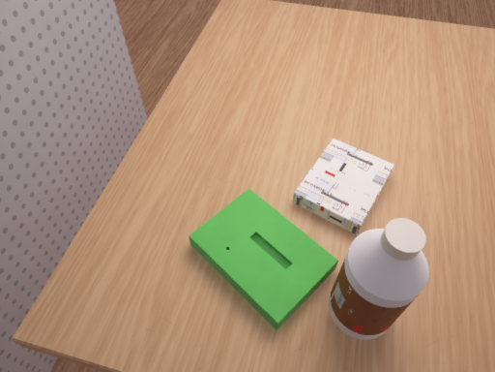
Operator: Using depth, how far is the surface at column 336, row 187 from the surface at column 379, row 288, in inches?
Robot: 7.6
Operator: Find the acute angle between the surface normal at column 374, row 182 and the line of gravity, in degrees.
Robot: 0
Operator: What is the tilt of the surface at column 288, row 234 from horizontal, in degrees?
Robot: 0
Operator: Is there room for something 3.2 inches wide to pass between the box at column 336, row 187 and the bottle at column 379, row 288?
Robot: no
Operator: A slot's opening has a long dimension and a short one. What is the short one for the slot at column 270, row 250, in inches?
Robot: 0.4
